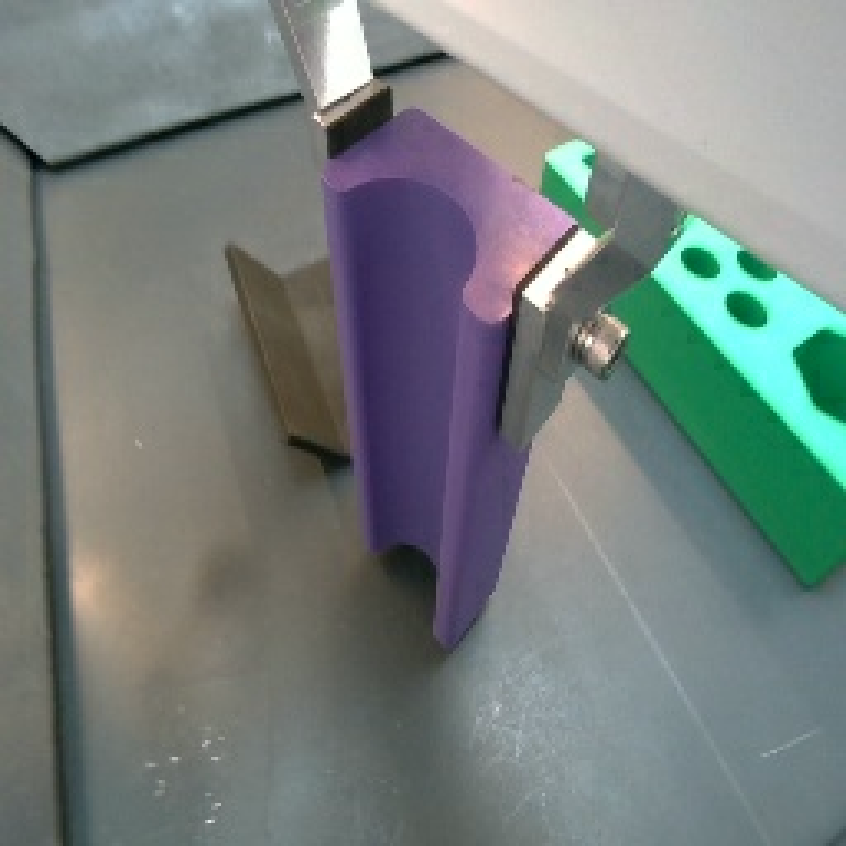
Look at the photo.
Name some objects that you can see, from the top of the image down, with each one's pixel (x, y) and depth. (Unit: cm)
- brown metal angle bracket: [289, 318], 31.5 cm
- green block with holes: [745, 358], 25.1 cm

